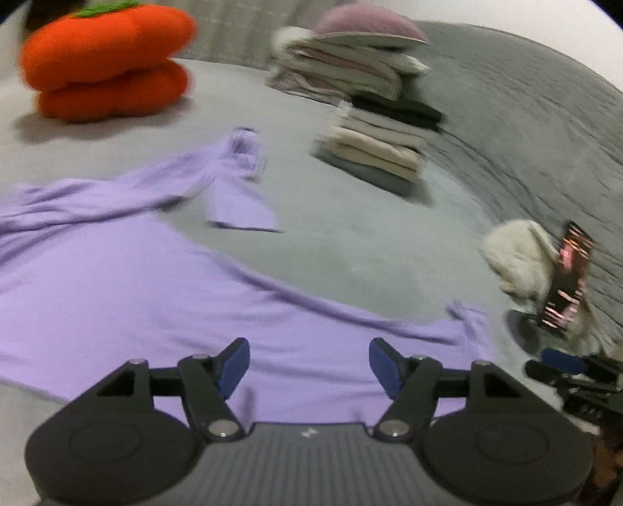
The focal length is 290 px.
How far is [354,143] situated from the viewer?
487mm

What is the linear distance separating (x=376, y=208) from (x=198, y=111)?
43.1 centimetres

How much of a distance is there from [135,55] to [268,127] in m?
0.324

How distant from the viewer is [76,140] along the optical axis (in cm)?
31.2

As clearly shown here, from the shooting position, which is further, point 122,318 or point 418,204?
point 418,204

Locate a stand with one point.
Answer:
[566,280]

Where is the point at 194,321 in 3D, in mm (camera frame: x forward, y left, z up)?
(204, 86, -35)

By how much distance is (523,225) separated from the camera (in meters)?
0.488

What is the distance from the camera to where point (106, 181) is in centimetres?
26.7

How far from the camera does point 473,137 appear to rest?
763 millimetres

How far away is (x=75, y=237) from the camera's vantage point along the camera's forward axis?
0.206 metres

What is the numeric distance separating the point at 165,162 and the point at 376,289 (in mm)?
305

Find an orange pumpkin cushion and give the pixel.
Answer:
(104, 58)

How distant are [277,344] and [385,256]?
7.93 inches

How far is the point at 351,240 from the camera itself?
0.355m

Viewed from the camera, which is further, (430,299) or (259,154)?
(259,154)

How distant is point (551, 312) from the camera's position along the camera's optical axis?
300mm

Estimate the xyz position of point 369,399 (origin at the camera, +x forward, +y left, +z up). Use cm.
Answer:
(20.7, -4.6, -9.6)

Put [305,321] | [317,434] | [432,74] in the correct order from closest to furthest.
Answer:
[317,434] → [305,321] → [432,74]
